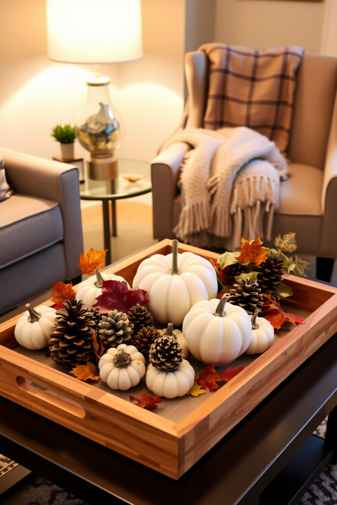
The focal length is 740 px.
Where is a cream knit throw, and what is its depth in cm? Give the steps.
Pixel: (228, 186)
Edge pixels: (214, 245), (240, 126)
Apparent size = √((240 - 214)² + (245 - 126)²) = 122 px
Actual size ≈ 50.0 cm
Distance from the camera = focal length · actual size / apparent size = 740 · 50.0 / 122 = 303.3 cm
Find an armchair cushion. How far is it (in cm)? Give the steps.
Pixel: (301, 191)
Edge pixels: (294, 215), (308, 165)
Apparent size = √((308 - 294)² + (215 - 165)²) = 52 px
Actual size ≈ 21.2 cm
Distance from the camera = focal length · actual size / apparent size = 740 · 21.2 / 52 = 301.7 cm
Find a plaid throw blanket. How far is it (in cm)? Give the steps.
Pixel: (251, 89)
Edge pixels: (204, 44), (290, 126)
Apparent size = √((290 - 204)² + (126 - 44)²) = 119 px
Actual size ≈ 54.8 cm
Distance from the camera = focal length · actual size / apparent size = 740 · 54.8 / 119 = 340.8 cm
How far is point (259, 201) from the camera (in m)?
2.948
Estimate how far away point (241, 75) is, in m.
3.421
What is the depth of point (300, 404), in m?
1.833
